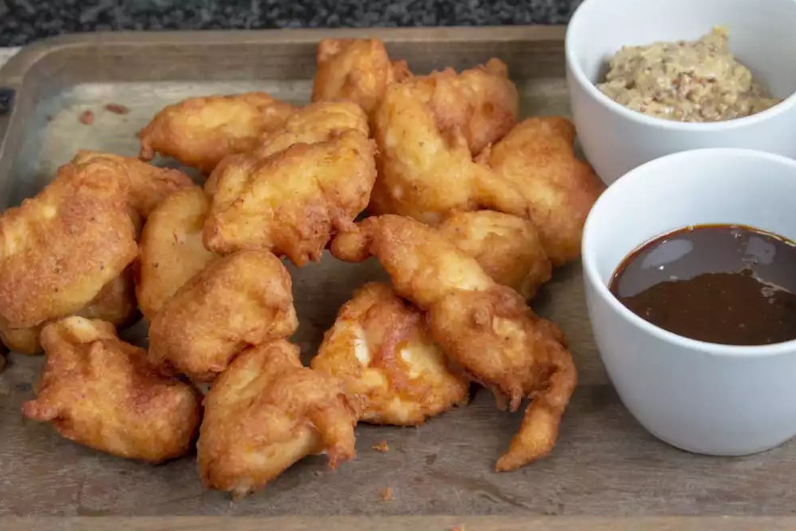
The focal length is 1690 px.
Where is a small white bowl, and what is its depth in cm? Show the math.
Location: (713, 370)
Endpoints: (713, 453), (744, 149)
Size in pixels = sqrt((744 - 713)^2 + (453 - 149)^2) = 306 px
Actual size: about 8.5 cm
Depth = focal length * actual size / size in pixels = 1690 * 8.5 / 306 = 46.9 cm
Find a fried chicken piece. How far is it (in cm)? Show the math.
Location: (474, 326)
Endpoints: (373, 216), (560, 416)
Size in pixels = sqrt((560 - 373)^2 + (416 - 216)^2) = 274 px
Actual size: about 7.9 cm
Depth = focal length * actual size / size in pixels = 1690 * 7.9 / 274 = 48.7 cm
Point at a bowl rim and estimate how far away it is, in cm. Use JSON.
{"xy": [717, 347], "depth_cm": 44.2}
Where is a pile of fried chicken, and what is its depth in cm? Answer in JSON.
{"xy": [238, 285], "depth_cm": 48.2}
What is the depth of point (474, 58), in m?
0.594
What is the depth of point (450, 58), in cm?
59.4
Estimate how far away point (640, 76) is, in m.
0.539
